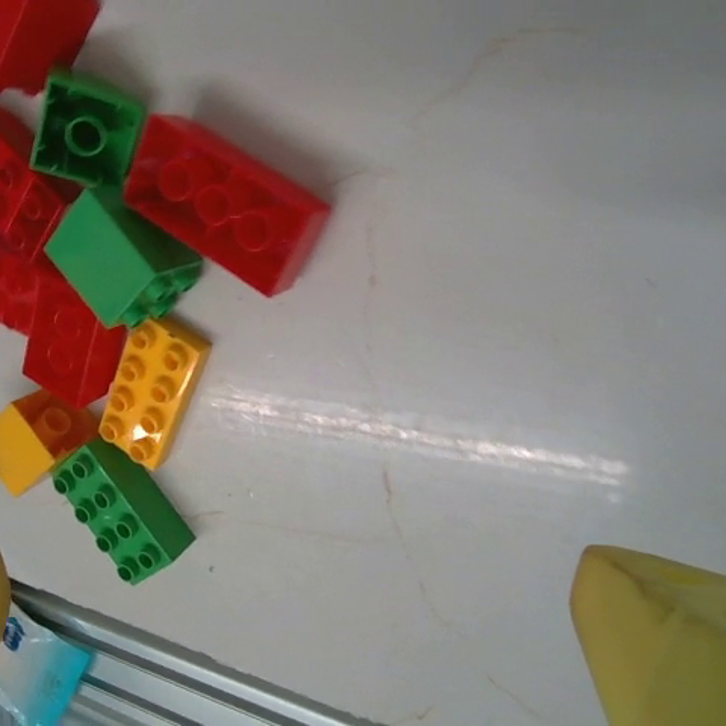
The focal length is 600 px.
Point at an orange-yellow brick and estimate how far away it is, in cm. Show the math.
Location: (165, 356)
Edge pixels: (116, 375), (188, 404)
Span in the image = √((188 - 116)² + (404 - 375)²) = 78 px
Actual span ≈ 3.2 cm
Distance from the camera = focal length × actual span / span in the image = 600 × 3.2 / 78 = 24.6 cm
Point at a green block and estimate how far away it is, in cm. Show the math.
Location: (138, 528)
Edge pixels: (79, 451), (165, 566)
Span in the image = √((165 - 79)² + (566 - 451)²) = 144 px
Actual span ≈ 6.1 cm
Distance from the camera = focal length × actual span / span in the image = 600 × 6.1 / 144 = 25.4 cm
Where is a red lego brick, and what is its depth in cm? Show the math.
Location: (195, 185)
Edge pixels: (139, 150), (308, 256)
Span in the image = √((308 - 139)² + (256 - 150)²) = 199 px
Actual span ≈ 6.6 cm
Distance from the camera = focal length × actual span / span in the image = 600 × 6.6 / 199 = 19.9 cm
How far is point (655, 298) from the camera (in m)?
0.165
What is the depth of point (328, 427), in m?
0.221
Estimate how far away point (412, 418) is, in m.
0.207
